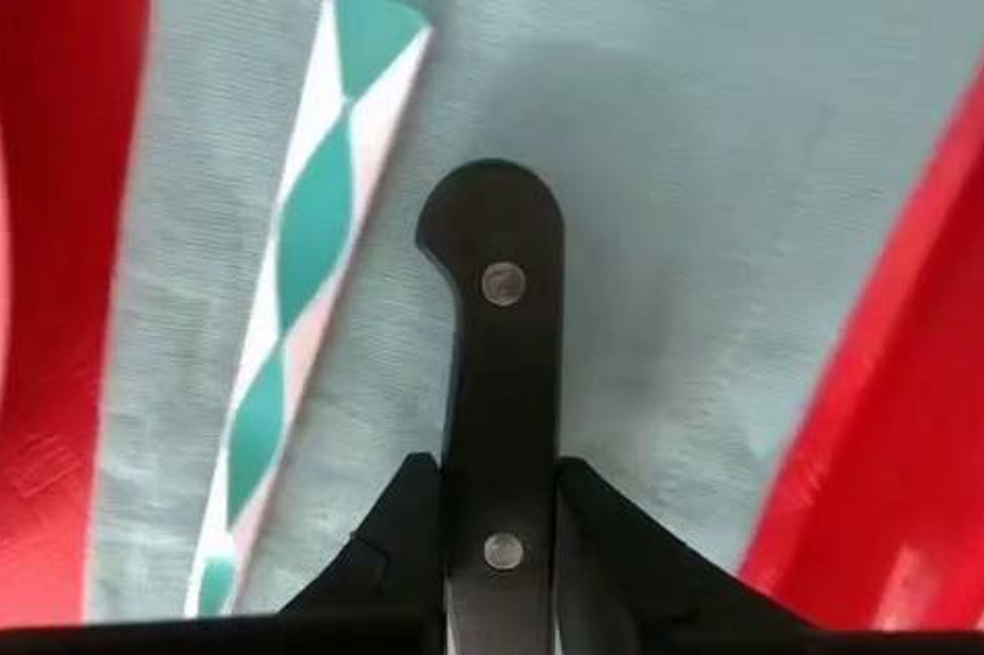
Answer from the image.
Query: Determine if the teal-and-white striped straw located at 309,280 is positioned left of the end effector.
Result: Yes
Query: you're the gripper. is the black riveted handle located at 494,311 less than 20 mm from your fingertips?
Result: No
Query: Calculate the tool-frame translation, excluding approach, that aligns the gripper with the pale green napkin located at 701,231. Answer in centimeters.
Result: 2.9 cm right, then 4.1 cm up
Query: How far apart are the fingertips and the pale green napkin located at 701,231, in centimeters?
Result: 5.2 cm
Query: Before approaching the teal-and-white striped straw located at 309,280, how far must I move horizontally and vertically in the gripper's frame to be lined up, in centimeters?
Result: 3.5 cm left, then 3.2 cm up
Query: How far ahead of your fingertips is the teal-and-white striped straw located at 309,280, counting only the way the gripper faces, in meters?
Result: 0.014 m
